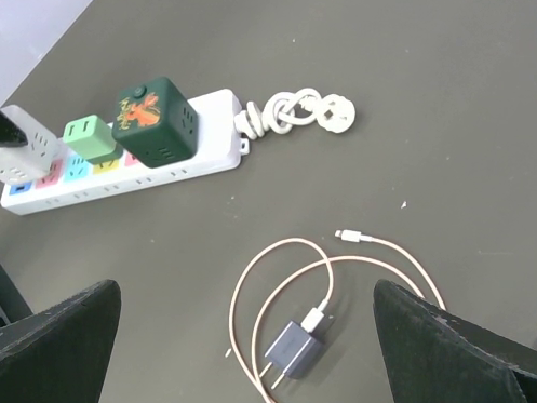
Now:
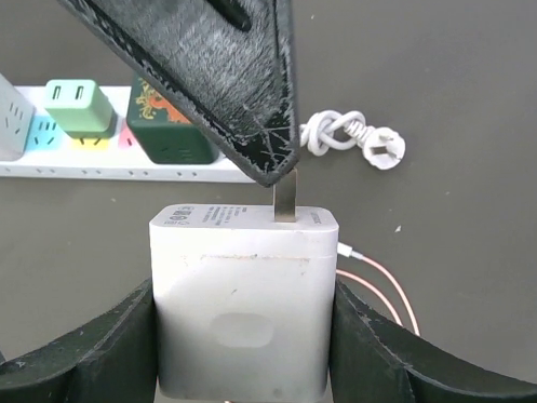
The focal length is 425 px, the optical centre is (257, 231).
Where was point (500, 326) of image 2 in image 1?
[531, 276]
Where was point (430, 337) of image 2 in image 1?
[455, 302]
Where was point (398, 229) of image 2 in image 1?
[404, 205]
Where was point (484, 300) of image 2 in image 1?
[507, 253]
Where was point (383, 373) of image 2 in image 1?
on the gripper
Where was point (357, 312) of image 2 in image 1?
on the gripper
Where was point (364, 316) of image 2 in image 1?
on the gripper
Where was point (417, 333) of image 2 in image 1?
[441, 300]
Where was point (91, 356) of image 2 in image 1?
on the gripper
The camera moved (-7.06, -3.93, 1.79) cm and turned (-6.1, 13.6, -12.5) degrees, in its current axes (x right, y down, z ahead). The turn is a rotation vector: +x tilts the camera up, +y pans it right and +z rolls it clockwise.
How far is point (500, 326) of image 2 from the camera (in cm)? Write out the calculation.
In image 1: (531, 276)
Lens distortion: small
Without the rotation = (531, 276) rotated by (6.1, -13.6, 12.5) degrees = (394, 270)
Disparity in x = 394 - 500 = -106 px
Pixels from centre = 394 - 257 = 137 px
Depth = (focal length · move right - pixels from centre · move ahead) / disparity = (425 · (-7.06) - 137 · 1.79) / (-106) = (-3000.5 - 245.23) / (-106) = -3245.73 / (-106) = 30.6 cm
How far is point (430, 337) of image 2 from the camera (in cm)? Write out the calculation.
In image 1: (455, 302)
Lens distortion: small
Without the rotation = (455, 302) rotated by (6.1, -13.6, 12.5) degrees = (328, 280)
Disparity in x = 328 - 430 = -102 px
Pixels from centre = 328 - 257 = 71 px
Depth = (focal length · move right - pixels from centre · move ahead) / disparity = (425 · (-7.06) - 71 · 1.79) / (-102) = (-3000.5 - 127.09) / (-102) = -3127.59 / (-102) = 30.7 cm
